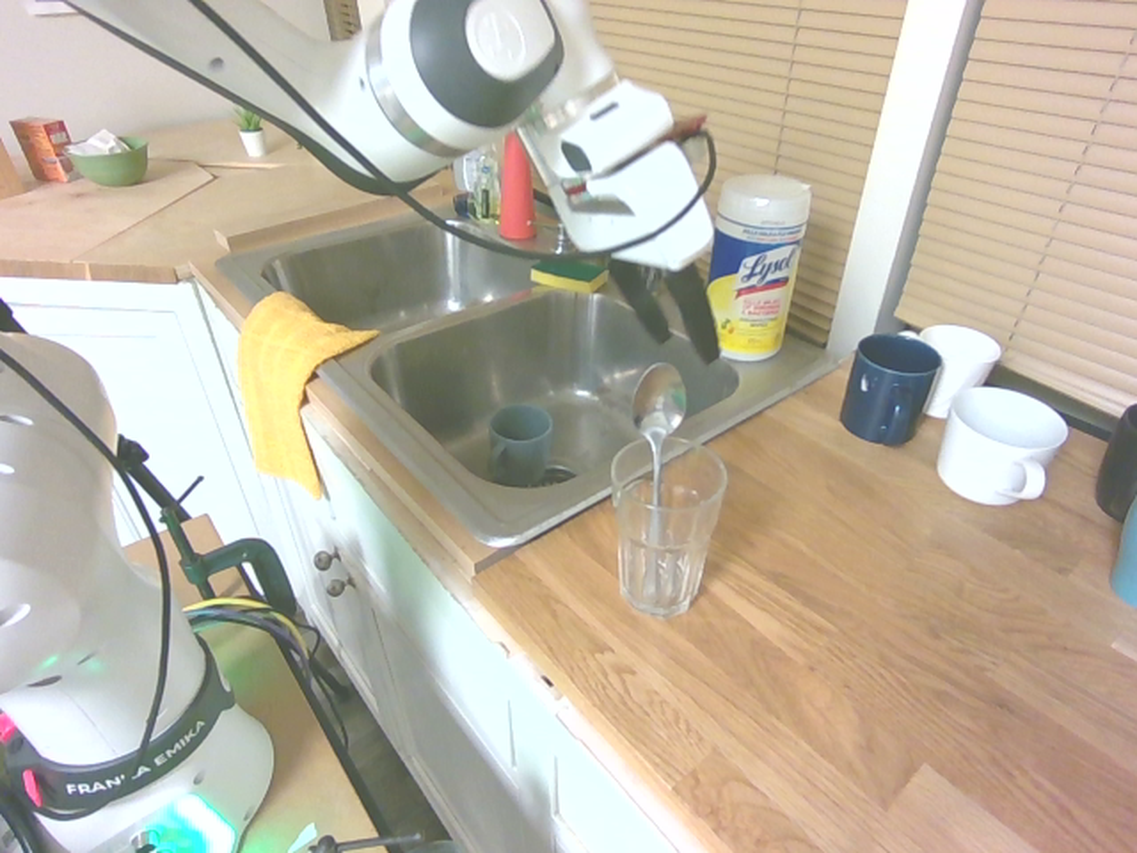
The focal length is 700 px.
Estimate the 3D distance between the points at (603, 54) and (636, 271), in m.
0.18
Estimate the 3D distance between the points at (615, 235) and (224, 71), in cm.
27.3
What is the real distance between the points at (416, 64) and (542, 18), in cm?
8.4
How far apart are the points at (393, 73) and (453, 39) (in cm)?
4.3
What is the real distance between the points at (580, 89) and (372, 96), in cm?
13.6
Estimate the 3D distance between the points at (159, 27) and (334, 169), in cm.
12.5
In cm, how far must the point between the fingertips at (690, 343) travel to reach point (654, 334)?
4.3
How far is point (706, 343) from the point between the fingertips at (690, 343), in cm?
5.2
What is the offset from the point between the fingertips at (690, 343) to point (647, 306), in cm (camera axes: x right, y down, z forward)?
-3.4, -3.5, 2.2
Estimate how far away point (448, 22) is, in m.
0.37
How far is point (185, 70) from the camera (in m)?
0.40
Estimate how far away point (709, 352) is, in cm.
54.5
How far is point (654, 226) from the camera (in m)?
0.45
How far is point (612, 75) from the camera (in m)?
0.47
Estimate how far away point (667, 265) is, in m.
0.50
